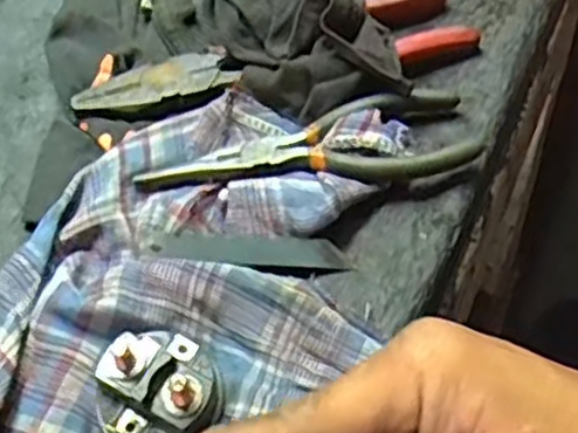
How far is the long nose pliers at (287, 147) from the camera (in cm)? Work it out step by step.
Opposite edges: (135, 175), (478, 155)
Real size across the line of sight ≈ 15.8 cm
Apparent size = √((478 - 135)² + (175 - 155)²) = 344 px
Focal length ≈ 810 px
Distance = focal length × real size / apparent size = 810 × 15.8 / 344 = 37.2 cm
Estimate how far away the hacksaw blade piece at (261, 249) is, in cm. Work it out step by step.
Opposite edges: (148, 247), (344, 255)
Real size across the line of sight ≈ 8.4 cm
Apparent size = √((344 - 148)² + (255 - 247)²) = 196 px
Distance = focal length × real size / apparent size = 810 × 8.4 / 196 = 34.7 cm
